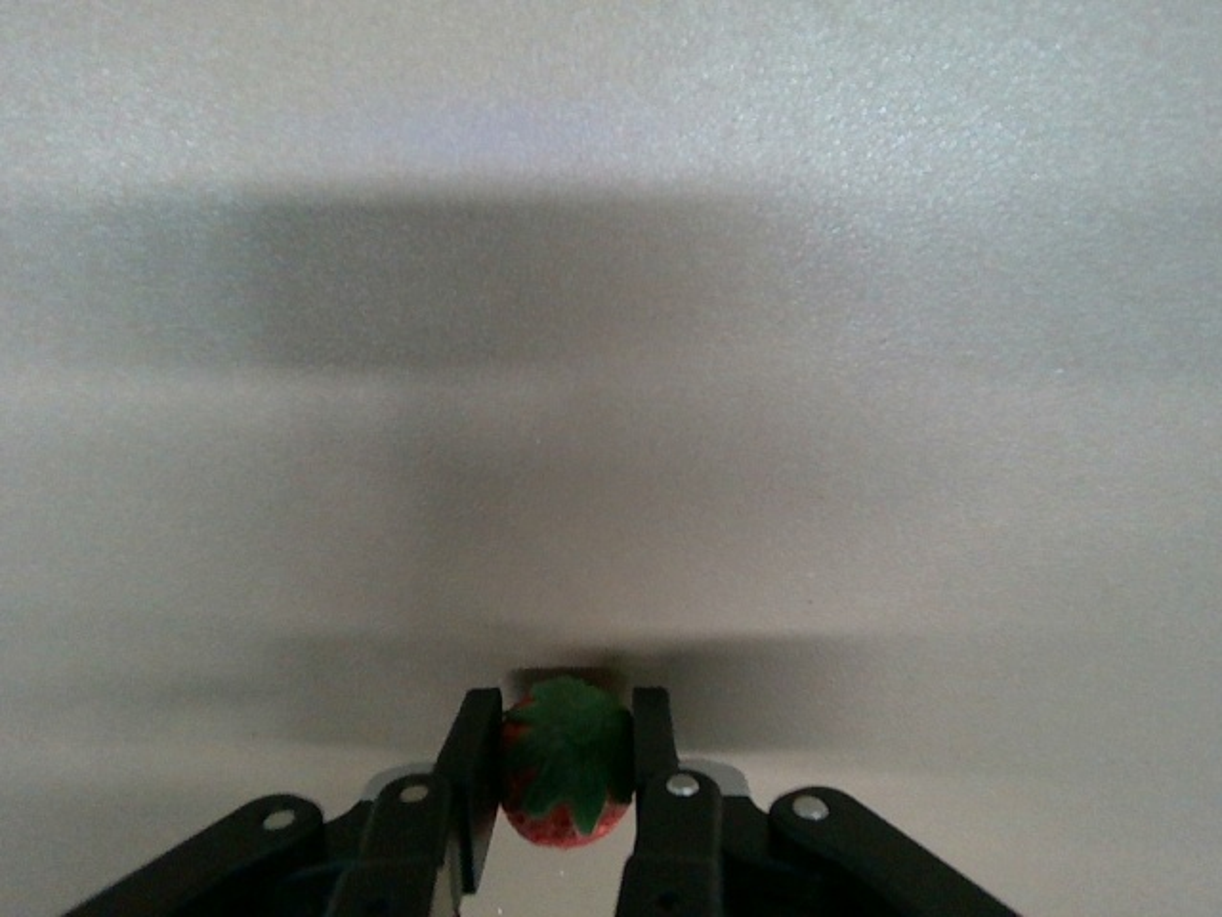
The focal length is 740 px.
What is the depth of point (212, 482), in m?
0.147
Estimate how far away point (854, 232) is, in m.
0.126
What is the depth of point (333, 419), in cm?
14.1
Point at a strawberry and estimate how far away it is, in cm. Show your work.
Location: (566, 736)
Edges: (567, 677), (567, 847)
Span in pixels = 847 - 677 = 170 px
Real span ≈ 3.1 cm
Depth = focal length · real span / span in pixels = 740 · 3.1 / 170 = 13.5 cm
